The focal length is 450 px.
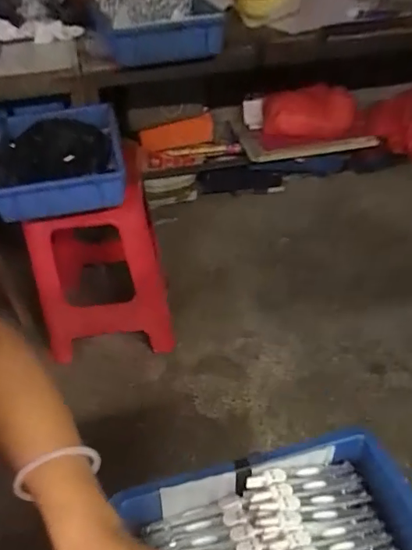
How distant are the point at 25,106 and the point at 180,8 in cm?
54.6

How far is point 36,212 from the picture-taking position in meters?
1.074

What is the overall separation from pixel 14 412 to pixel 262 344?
108.4cm

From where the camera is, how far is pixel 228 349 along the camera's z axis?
137.1cm

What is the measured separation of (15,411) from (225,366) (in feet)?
3.173

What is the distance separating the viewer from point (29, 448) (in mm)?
318

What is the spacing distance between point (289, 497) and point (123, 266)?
134.8cm

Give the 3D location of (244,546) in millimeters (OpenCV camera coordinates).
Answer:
(38, 264, 396)

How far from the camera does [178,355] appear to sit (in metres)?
1.302

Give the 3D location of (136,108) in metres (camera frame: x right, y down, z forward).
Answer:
(-0.246, -0.534, 1.729)

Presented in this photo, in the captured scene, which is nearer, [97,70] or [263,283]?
[97,70]

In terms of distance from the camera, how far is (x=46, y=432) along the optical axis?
327mm

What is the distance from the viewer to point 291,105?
1.922 metres

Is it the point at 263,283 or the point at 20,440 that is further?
the point at 263,283

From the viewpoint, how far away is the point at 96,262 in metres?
1.725

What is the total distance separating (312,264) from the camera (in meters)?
1.715

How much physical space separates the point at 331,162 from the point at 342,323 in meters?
0.889

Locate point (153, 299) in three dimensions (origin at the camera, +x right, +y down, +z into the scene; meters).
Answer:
(-0.150, 0.083, 1.288)

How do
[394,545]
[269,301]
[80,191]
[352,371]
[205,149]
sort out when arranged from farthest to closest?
[205,149] → [269,301] → [352,371] → [80,191] → [394,545]

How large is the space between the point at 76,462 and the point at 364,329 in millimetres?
1240

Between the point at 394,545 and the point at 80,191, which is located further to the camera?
the point at 80,191

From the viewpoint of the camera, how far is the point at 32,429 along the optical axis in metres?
0.322

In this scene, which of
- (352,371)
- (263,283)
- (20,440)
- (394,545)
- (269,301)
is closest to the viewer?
(20,440)
